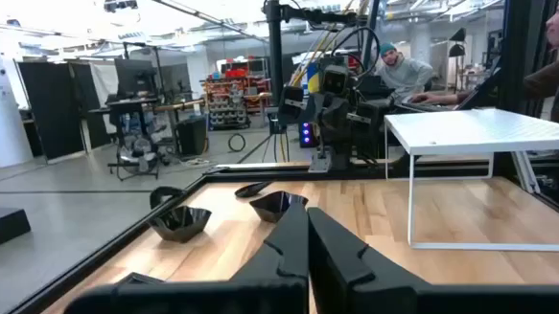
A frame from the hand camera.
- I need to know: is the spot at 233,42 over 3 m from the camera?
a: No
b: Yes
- b
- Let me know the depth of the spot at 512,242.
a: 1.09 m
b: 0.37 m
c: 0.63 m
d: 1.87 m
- b
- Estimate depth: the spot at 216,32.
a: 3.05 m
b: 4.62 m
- b
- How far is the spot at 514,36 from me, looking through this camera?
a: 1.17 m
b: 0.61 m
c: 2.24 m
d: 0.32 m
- b
